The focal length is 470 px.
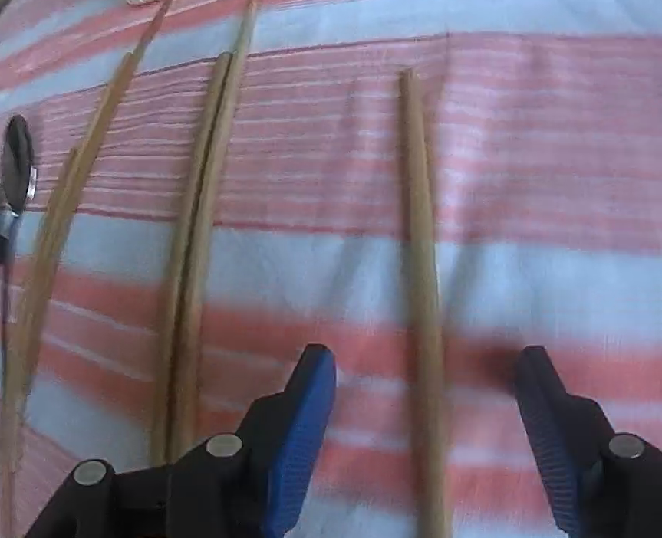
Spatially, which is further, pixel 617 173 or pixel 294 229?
pixel 294 229

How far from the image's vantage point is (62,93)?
10.59 inches

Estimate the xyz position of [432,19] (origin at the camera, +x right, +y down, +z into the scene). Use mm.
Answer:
(37, -99, 165)

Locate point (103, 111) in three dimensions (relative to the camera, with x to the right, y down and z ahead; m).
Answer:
(-0.132, -0.083, 0.233)

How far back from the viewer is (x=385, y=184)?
151 millimetres

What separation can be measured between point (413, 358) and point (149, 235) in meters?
0.120

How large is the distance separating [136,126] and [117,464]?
15.5 centimetres

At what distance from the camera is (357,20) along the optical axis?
18.0 cm

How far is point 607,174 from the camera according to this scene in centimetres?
12.2

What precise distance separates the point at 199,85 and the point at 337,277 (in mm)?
124

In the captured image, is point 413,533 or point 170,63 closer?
point 413,533

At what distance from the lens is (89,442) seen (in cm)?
17.0

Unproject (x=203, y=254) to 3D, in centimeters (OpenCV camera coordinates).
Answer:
(-4.8, -0.5, 17.2)

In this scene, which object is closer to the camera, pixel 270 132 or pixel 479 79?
pixel 479 79

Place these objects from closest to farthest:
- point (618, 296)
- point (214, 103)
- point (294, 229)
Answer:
point (618, 296) → point (294, 229) → point (214, 103)

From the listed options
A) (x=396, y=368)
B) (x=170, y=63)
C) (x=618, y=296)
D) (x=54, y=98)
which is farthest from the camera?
(x=54, y=98)

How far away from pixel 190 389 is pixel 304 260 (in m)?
0.061

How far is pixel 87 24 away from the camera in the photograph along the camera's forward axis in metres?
0.293

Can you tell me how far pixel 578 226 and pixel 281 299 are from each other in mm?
95

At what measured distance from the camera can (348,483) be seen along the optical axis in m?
0.128

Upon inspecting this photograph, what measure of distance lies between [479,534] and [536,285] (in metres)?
0.072

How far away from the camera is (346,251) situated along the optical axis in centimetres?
14.9

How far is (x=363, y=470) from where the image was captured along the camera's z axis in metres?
0.127
